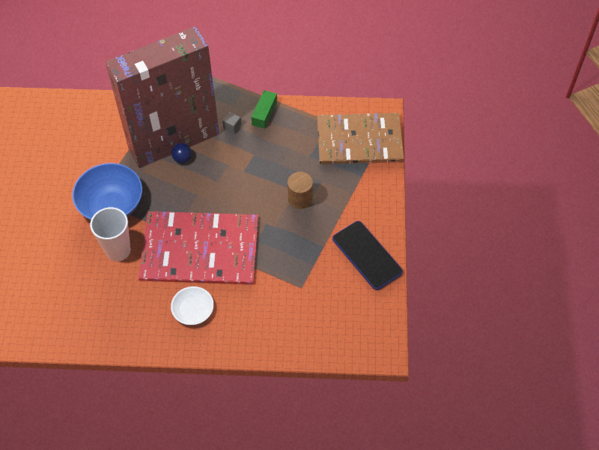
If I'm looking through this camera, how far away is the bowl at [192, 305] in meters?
about 1.85 m
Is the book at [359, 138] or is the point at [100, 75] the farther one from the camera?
the point at [100, 75]
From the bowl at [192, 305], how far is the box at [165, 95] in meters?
about 0.41 m
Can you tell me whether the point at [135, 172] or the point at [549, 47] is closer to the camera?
the point at [135, 172]
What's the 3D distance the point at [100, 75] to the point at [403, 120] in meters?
about 1.55 m
